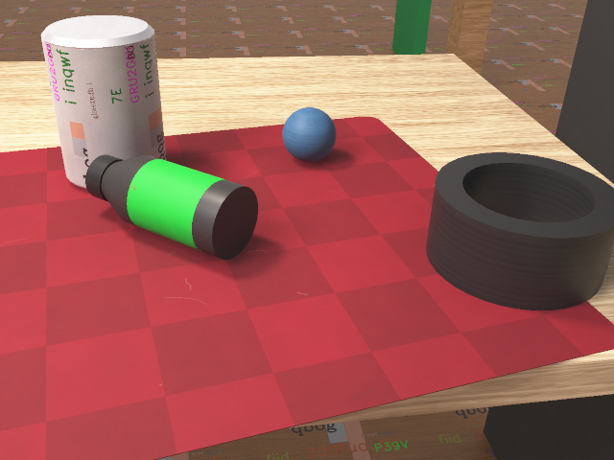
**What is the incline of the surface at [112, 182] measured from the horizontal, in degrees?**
62

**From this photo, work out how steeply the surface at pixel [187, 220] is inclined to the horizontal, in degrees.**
74

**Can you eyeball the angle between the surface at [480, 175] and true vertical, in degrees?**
0

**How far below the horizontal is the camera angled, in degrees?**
31

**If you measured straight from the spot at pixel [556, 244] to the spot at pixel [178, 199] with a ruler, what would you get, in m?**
0.212

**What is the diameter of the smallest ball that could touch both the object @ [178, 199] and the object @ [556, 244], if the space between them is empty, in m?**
0.108

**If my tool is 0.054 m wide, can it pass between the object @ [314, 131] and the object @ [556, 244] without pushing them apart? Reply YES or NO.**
YES

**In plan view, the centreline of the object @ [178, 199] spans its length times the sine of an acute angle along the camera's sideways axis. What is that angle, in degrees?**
60

